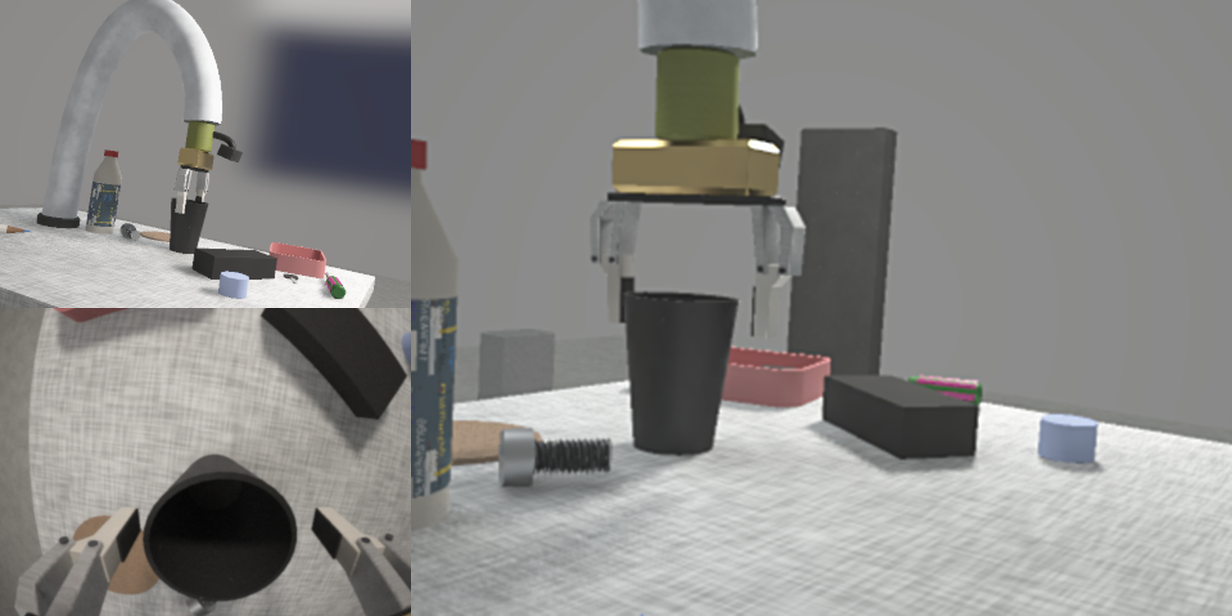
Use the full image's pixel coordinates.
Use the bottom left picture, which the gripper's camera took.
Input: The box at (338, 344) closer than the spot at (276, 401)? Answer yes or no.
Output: yes
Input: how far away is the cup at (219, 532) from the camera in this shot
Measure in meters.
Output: approximately 0.167 meters
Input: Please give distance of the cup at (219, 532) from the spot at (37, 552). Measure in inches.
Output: approximately 55.3 inches
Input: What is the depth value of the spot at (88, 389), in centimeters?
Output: approximately 18.0 centimeters
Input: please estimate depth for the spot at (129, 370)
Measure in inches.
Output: approximately 7.0 inches
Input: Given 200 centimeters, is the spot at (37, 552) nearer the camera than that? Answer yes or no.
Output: yes
